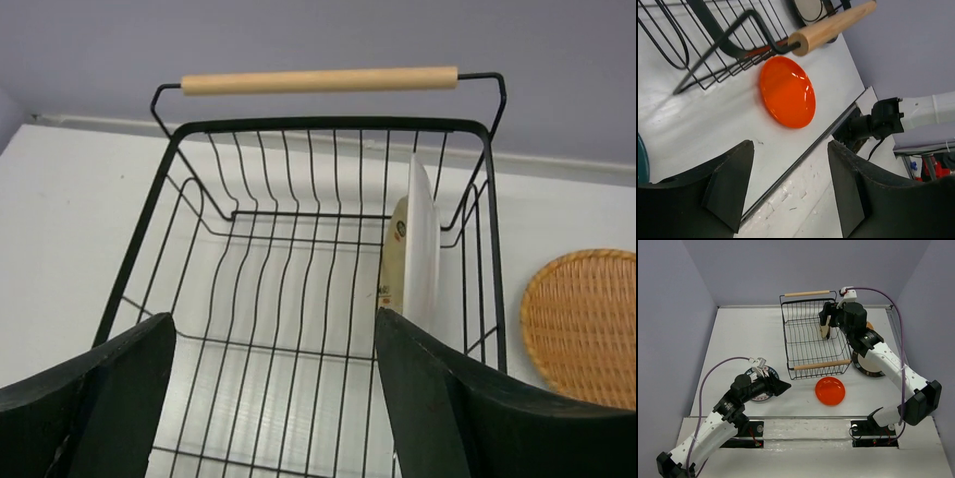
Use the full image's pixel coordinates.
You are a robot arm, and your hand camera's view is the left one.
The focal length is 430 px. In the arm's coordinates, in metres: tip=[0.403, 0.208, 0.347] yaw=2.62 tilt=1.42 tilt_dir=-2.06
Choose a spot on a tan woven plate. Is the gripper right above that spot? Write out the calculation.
Tan woven plate: pixel (582, 317)
Going straight down, the gripper lands at: (346, 451)
Offset right in the picture: about 0.241 m
Offset up in the picture: about 0.111 m
Picture right, in the arm's axes = (cos(yaw), sin(yaw)) = (cos(2.62), sin(2.62)) = (-0.867, 0.498)
Picture up, in the arm's axes = (-sin(yaw), cos(yaw)) = (-0.498, -0.867)
Move = offset right * picture right + offset up * picture up = 0.241 * (-0.867, 0.498) + 0.111 * (-0.498, -0.867) = (-0.264, 0.024) m
New position = tip + move = (0.403, 0.208) + (-0.264, 0.024) = (0.139, 0.232) m
Length of the move = sqrt((-0.264)^2 + 0.024^2) = 0.265 m
Lined up (within 0.02 m)? 0.265 >= 0.02, so no
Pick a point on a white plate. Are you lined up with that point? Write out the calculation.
White plate: pixel (421, 251)
Going straight down, the gripper lands at: (346, 451)
Offset right in the picture: about 0.074 m
Offset up in the picture: about 0.102 m
Picture right, in the arm's axes = (cos(yaw), sin(yaw)) = (cos(2.62), sin(2.62)) = (-0.867, 0.498)
Picture up, in the arm's axes = (-sin(yaw), cos(yaw)) = (-0.498, -0.867)
Move = offset right * picture right + offset up * picture up = 0.074 * (-0.867, 0.498) + 0.102 * (-0.498, -0.867) = (-0.115, -0.052) m
New position = tip + move = (0.403, 0.208) + (-0.115, -0.052) = (0.288, 0.156) m
Length of the move = sqrt((-0.115)^2 + (-0.052)^2) = 0.126 m
Lined up (within 0.02 m)? 0.126 >= 0.02, so no
